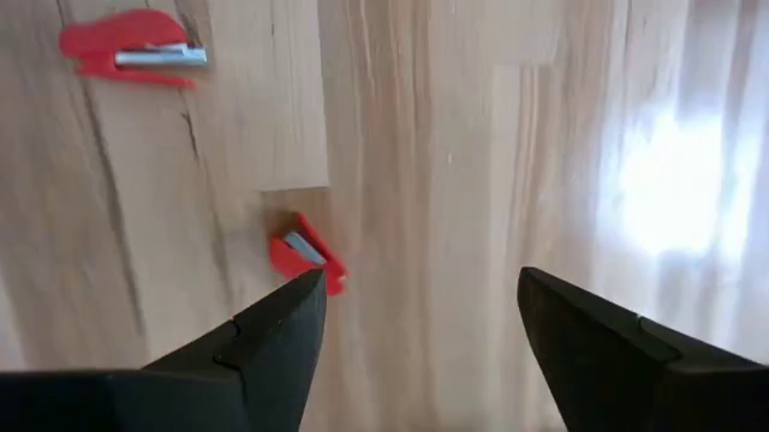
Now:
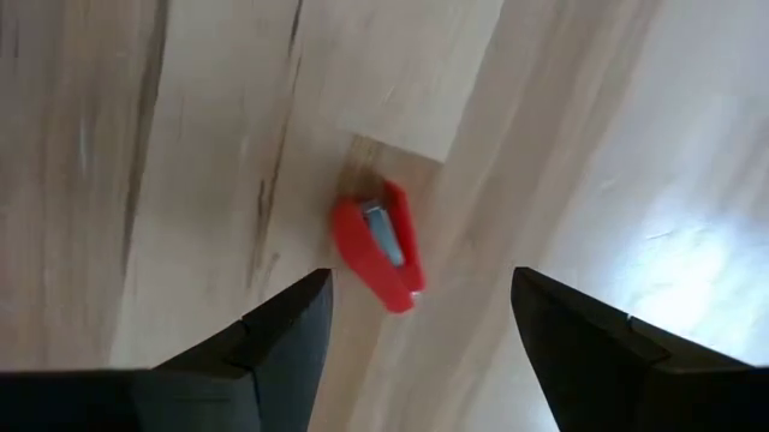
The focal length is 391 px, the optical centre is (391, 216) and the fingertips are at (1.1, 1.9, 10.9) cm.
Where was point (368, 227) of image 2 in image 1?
[292, 249]
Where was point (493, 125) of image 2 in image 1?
[350, 148]
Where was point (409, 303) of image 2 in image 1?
[340, 286]
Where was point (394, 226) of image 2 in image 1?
[309, 241]
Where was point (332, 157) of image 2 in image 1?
[254, 213]
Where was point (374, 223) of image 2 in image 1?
[295, 245]
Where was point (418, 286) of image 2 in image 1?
[342, 273]
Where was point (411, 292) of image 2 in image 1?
[338, 278]
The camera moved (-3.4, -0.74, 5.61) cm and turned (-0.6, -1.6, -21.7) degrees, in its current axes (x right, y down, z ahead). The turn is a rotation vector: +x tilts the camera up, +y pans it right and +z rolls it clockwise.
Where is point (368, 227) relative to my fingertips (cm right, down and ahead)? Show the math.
In image 1: (292, 249)
Lens distortion: small
With the camera's turn undone = (292, 249) rotated by (0.6, 1.6, 21.7) degrees = (299, 208)
Parallax in x = 299 - 368 = -69 px
Pixels from centre = 299 - 391 = -92 px
Depth = (focal length × move right - pixels from centre × move ahead) / parallax = (391 × (-3.4) - (-92) × 5.61) / (-69) = (-1329.4 - (-516.12)) / (-69) = -813.28 / (-69) = 11.8 cm
Right of the camera = (x - centre x) × depth / focal length = (368 - 391) × 11.8 / 391 = -0.7 cm
Down from the camera = (y - centre y) × depth / focal length = (227 - 216) × 11.8 / 391 = 0.3 cm
Offset = (right, down, depth) - fingertips = (-0.7, 0.3, 11.8) - (1.1, 1.9, 10.9) = (-1.8, -1.6, 0.9) cm
Between the fingers? maybe
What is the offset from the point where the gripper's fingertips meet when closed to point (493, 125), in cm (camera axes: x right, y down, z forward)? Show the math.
In image 1: (350, 148)
Lens distortion: small
With the camera's turn undone = (350, 148) rotated by (0.6, 1.6, 21.7) degrees = (389, 136)
Parallax in x = 389 - 493 = -104 px
Pixels from centre = 389 - 391 = -2 px
Depth = (focal length × move right - pixels from centre × move ahead) / parallax = (391 × (-3.4) - (-2) × 5.61) / (-104) = (-1329.4 - (-11.22)) / (-104) = -1318.18 / (-104) = 12.7 cm
Right of the camera = (x - centre x) × depth / focal length = (493 - 391) × 12.7 / 391 = 3.3 cm
Down from the camera = (y - centre y) × depth / focal length = (125 - 216) × 12.7 / 391 = -3.0 cm
Offset = (right, down, depth) - fingertips = (3.3, -3.0, 12.7) - (1.1, 1.9, 10.9) = (2.2, -4.9, 1.8) cm
Between the fingers? no
